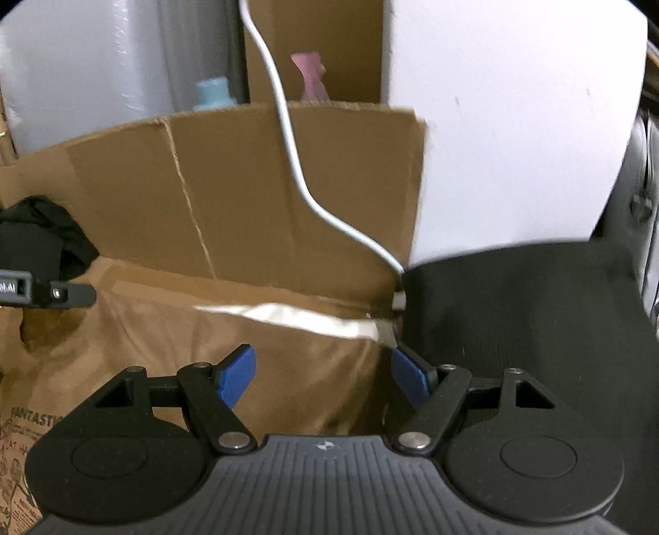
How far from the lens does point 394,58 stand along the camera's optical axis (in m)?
0.17

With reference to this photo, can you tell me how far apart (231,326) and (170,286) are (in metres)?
0.17

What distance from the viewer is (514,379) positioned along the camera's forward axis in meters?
0.08

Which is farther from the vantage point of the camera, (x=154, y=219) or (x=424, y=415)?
(x=154, y=219)

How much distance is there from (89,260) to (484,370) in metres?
0.58

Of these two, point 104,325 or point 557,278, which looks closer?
point 557,278

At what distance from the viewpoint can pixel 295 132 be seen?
0.22 m

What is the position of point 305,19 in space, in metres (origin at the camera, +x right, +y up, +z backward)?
(-0.041, 0.451, -0.387)

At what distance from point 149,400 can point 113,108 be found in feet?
1.45

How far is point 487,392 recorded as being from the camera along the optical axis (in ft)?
0.26

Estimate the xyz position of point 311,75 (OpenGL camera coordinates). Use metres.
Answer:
(-0.023, 0.270, -0.340)

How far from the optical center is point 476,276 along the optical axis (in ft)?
0.73

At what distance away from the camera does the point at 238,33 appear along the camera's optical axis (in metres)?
0.43

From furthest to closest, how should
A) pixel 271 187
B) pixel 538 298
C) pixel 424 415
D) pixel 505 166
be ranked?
pixel 271 187 > pixel 505 166 > pixel 538 298 > pixel 424 415

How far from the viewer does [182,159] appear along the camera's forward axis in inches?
10.44

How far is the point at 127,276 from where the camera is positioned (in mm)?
403

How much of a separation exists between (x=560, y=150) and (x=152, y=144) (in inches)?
15.11

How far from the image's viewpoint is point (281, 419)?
229mm

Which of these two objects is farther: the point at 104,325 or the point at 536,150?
the point at 104,325

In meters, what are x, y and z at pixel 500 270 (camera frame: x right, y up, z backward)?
(0.134, 0.008, -0.215)

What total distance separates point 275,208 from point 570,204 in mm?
286

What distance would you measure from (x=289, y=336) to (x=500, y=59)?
0.29 meters

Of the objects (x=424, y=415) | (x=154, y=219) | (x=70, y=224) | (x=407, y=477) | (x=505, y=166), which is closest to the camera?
(x=407, y=477)
